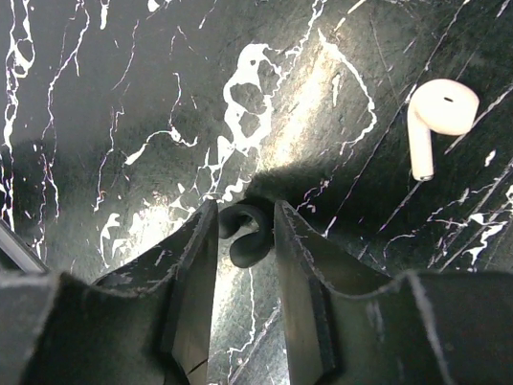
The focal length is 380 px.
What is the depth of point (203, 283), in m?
0.106
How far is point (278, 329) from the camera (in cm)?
16.7
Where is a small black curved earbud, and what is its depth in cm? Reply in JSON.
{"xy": [248, 238], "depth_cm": 15.4}
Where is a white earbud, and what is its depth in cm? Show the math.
Position in the image: (437, 122)
Edge pixels: (409, 151), (462, 85)
Apparent size = √((462 - 409)² + (151 - 85)²) = 85 px
Real size ≈ 2.5 cm
Depth = focal length · real size / apparent size = 380 · 2.5 / 85 = 11.2 cm
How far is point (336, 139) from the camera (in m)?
0.135
